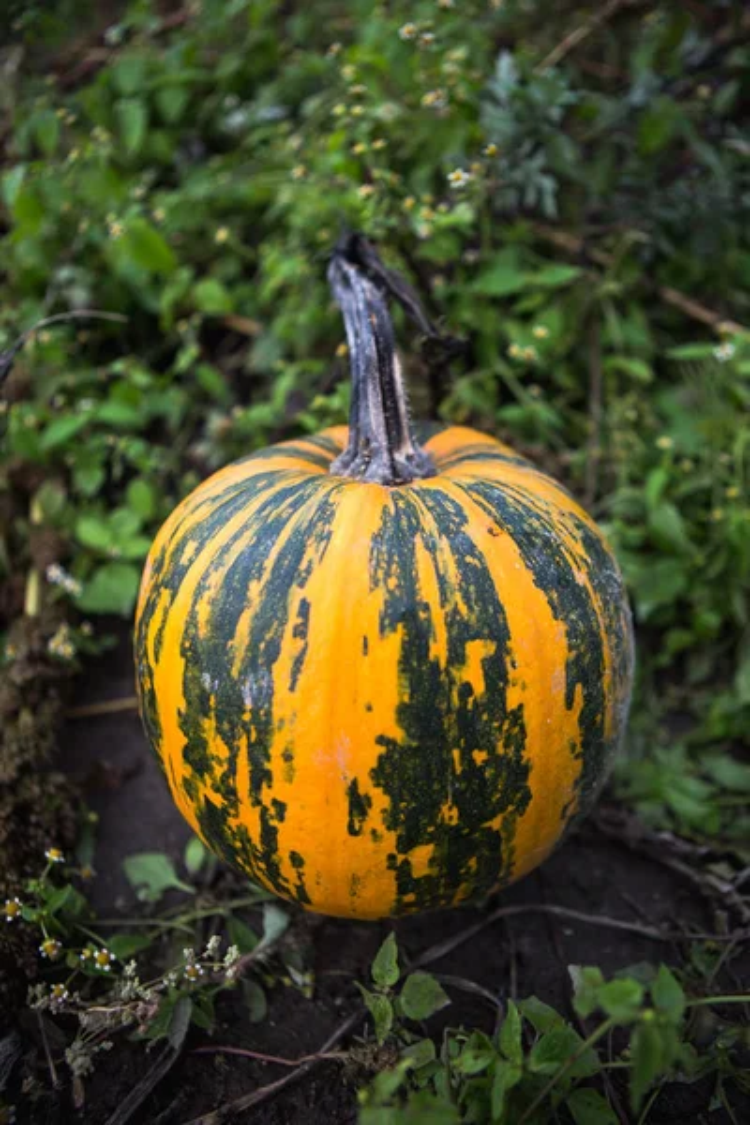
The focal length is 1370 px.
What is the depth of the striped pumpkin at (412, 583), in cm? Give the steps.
Opposite edges: (353, 235), (395, 915)
Actual size ≈ 28.8 cm
Apparent size = √((395 - 353)² + (915 - 235)²) = 681 px
Depth = focal length · actual size / apparent size = 1370 · 28.8 / 681 = 57.9 cm
